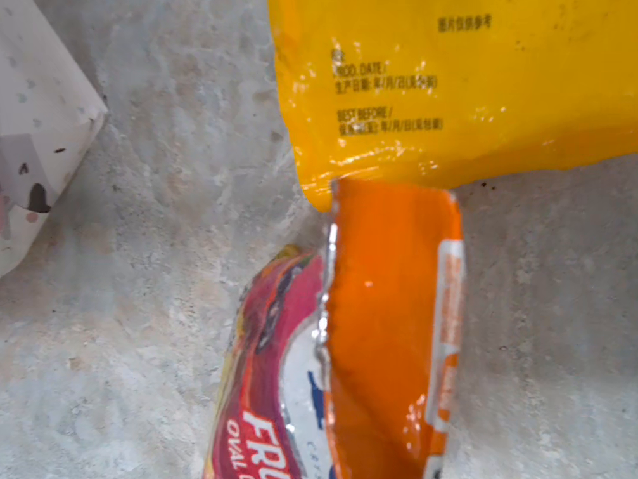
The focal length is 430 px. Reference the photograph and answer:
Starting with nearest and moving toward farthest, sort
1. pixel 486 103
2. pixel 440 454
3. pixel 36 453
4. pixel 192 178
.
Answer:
pixel 440 454
pixel 486 103
pixel 192 178
pixel 36 453

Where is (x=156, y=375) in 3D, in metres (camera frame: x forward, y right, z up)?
(0.220, -0.078, -0.064)

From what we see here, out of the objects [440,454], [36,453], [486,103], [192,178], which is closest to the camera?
[440,454]

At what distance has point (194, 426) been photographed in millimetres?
209

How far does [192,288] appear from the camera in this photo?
0.215 meters

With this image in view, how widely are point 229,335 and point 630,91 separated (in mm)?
176

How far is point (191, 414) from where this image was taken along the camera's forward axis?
0.210 meters

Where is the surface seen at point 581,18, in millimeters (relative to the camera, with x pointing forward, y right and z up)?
(111, 69, 53)

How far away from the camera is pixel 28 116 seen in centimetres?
21.4

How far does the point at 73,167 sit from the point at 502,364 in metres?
0.220

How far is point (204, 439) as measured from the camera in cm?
20.6

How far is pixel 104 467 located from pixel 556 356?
22.9cm

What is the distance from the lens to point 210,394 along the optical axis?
0.207 m

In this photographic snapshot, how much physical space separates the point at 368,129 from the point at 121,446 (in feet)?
0.640

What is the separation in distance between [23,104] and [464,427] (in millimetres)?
220

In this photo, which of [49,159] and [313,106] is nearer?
[313,106]

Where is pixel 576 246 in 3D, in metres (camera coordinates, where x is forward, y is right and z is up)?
(0.145, 0.095, -0.002)

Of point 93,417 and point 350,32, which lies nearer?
point 350,32

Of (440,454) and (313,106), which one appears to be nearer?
(440,454)

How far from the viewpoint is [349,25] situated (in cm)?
13.3

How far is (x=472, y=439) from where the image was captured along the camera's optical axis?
15.3 centimetres

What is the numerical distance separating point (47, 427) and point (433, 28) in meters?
0.263

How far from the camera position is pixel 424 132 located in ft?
0.443
